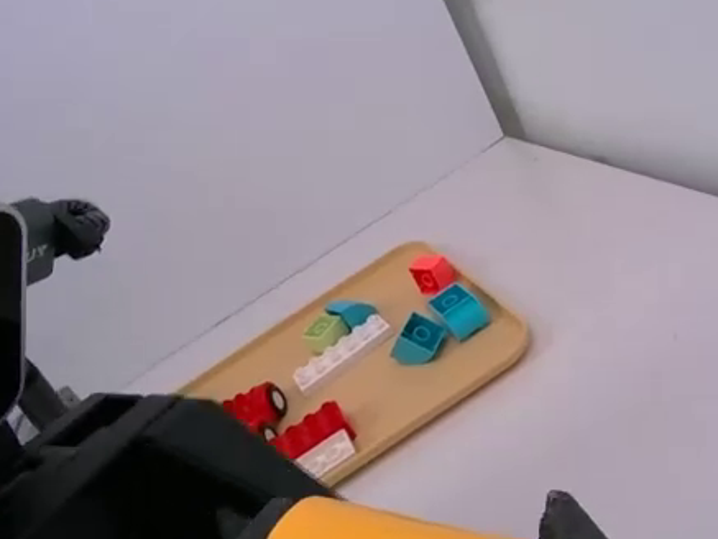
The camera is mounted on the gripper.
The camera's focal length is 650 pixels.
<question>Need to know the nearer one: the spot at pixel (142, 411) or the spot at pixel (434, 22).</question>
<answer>spot at pixel (142, 411)</answer>
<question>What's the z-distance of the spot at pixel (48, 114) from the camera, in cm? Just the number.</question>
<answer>66.1</answer>
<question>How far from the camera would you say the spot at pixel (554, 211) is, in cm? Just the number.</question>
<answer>61.7</answer>
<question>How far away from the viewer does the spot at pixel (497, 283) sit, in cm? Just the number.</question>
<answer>56.4</answer>
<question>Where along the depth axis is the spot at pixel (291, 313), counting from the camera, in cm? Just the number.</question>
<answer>69.0</answer>
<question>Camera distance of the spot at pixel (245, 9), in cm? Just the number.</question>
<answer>69.2</answer>
